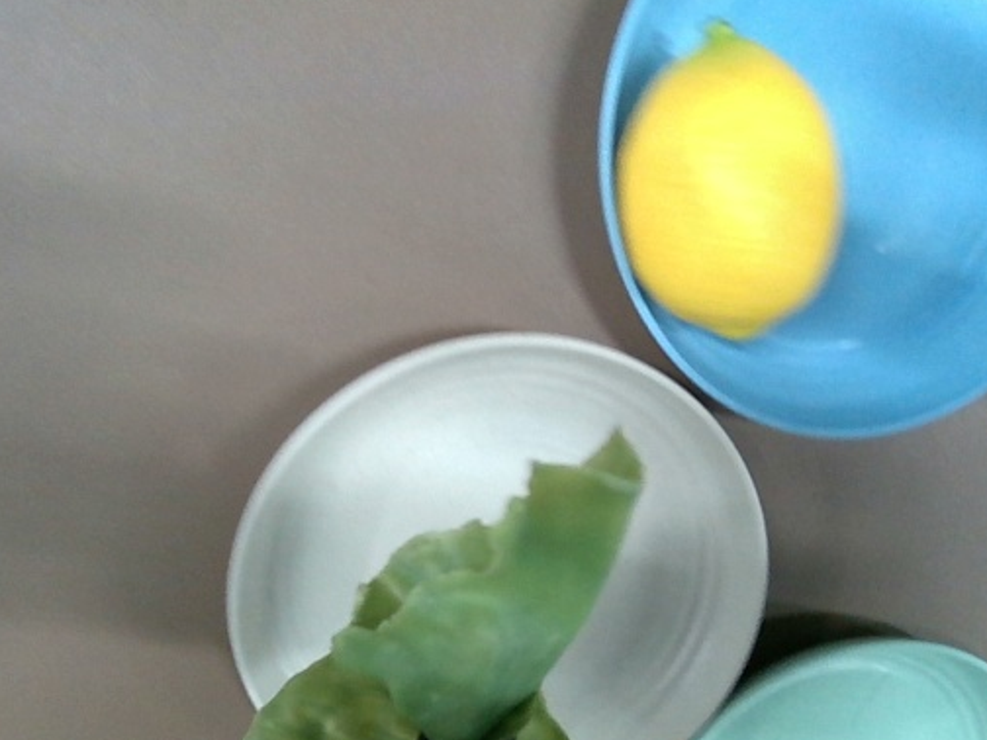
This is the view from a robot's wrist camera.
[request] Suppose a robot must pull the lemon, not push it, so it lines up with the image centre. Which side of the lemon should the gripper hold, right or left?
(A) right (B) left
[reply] B
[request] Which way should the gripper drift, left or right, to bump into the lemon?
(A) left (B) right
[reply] B
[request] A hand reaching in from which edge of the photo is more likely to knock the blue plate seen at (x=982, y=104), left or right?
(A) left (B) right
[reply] B
